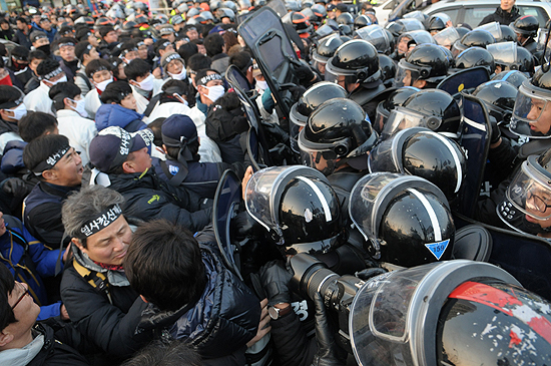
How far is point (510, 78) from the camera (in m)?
3.57
